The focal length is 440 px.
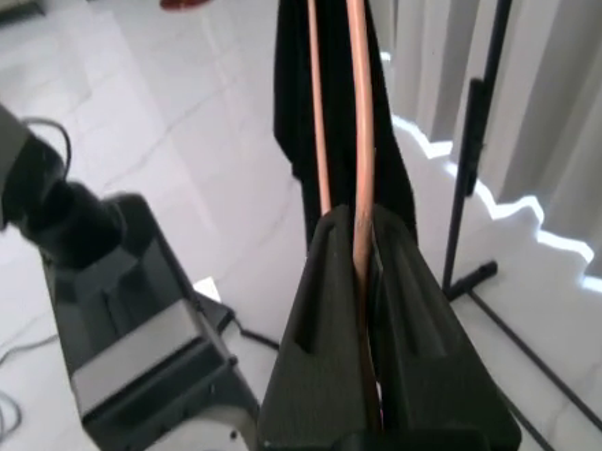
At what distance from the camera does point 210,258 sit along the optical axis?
1.531m

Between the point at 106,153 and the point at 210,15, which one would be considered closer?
the point at 106,153

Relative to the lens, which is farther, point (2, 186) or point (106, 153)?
point (106, 153)

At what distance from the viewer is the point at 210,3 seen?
271.8 centimetres

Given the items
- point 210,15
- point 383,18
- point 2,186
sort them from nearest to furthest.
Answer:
point 2,186 → point 383,18 → point 210,15

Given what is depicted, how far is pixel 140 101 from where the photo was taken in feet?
7.307

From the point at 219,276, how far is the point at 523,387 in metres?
0.956

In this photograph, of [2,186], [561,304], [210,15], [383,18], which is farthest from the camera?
[210,15]

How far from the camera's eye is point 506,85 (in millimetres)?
1287

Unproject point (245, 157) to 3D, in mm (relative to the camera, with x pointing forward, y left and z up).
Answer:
(1804, 224, 273)

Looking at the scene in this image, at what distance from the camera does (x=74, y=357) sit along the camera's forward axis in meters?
0.462

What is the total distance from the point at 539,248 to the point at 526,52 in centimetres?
59.2

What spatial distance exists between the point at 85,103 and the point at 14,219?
215.6 cm

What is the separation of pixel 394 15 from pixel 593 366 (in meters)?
1.450

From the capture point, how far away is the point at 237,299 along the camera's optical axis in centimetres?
140.6

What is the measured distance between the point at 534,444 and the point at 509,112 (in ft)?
3.022

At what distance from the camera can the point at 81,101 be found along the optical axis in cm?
235.0

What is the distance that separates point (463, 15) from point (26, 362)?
5.582 ft

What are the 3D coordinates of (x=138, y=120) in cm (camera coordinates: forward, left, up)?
(212.7, 76.8, 49.6)

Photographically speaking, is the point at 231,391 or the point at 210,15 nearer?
the point at 231,391

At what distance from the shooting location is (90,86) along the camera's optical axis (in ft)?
7.966

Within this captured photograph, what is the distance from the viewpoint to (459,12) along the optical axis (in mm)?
1350

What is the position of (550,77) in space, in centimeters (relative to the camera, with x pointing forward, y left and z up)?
(113.3, -65.7, 39.1)
